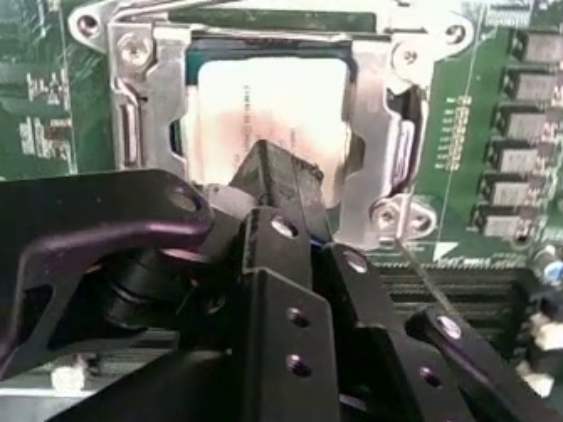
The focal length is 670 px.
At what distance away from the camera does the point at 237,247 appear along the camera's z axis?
0.402 feet

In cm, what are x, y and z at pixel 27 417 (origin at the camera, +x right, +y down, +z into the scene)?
(-8.4, 6.8, 21.3)

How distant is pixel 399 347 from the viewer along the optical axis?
0.341 feet

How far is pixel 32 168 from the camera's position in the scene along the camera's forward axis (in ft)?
0.614

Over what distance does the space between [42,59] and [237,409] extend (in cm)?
12.9

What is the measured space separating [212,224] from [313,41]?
0.233 feet

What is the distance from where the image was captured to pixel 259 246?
120 millimetres

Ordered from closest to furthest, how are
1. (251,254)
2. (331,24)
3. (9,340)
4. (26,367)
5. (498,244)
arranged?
1. (9,340)
2. (26,367)
3. (251,254)
4. (331,24)
5. (498,244)

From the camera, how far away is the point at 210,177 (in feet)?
0.603

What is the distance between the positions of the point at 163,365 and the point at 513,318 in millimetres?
156

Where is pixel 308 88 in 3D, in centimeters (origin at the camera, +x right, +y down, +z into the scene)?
(0.7, -3.2, 17.3)

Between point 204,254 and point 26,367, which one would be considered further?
point 204,254

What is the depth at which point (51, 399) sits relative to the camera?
21.8 centimetres

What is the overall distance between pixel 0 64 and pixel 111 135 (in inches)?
1.36

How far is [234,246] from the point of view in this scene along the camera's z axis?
0.126 meters

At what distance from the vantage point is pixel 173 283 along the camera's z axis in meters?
0.117

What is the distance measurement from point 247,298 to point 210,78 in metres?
0.086

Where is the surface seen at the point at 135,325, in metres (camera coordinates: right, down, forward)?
(-0.024, 0.019, 0.110)

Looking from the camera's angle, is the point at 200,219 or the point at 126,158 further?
the point at 126,158

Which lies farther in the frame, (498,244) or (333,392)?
(498,244)

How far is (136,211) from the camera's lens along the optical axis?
11.0cm

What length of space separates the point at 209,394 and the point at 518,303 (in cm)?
15.1

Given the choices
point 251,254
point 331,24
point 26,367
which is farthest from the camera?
point 331,24
